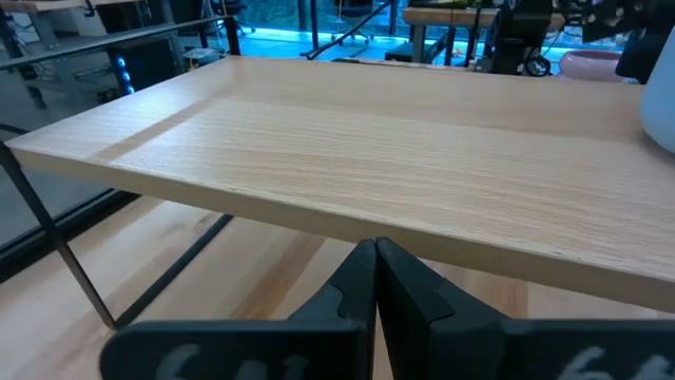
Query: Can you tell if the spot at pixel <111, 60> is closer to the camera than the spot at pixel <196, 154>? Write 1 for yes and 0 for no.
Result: 0
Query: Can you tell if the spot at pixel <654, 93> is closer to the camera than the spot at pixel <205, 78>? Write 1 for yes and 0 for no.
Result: 1
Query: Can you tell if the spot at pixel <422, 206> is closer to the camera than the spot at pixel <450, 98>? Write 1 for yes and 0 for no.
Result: 1
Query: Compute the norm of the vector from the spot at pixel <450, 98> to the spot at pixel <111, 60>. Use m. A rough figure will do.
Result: It's about 3.42m.
